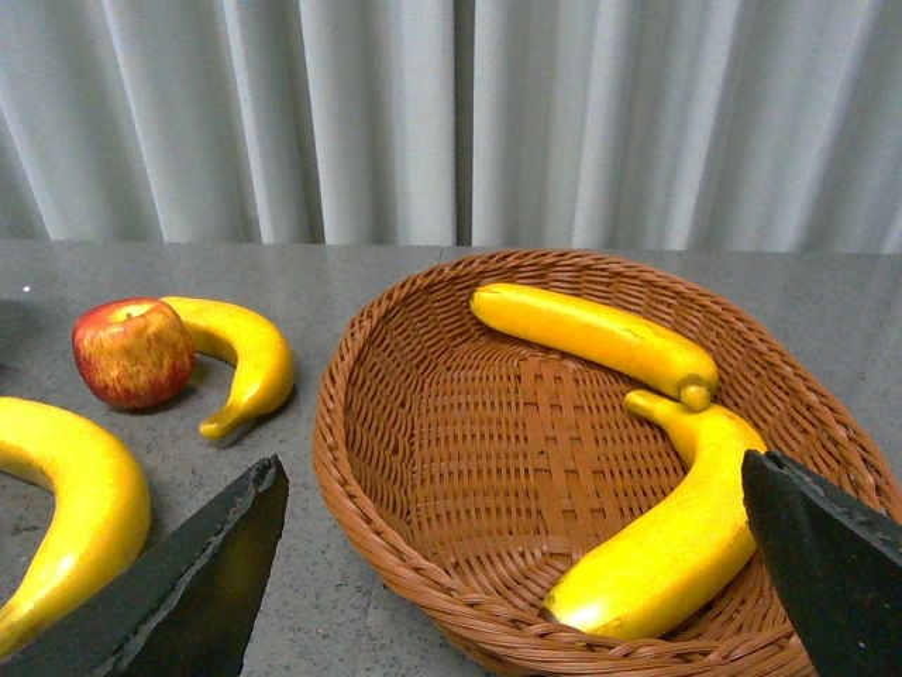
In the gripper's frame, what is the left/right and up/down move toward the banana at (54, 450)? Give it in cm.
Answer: Left by 21.6 cm, down by 12.3 cm.
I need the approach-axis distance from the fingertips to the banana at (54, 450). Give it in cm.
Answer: 14.7 cm.
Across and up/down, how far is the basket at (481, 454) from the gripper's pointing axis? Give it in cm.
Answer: Right by 0.9 cm, down by 14.9 cm.
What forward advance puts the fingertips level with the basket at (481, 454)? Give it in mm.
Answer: 175 mm.
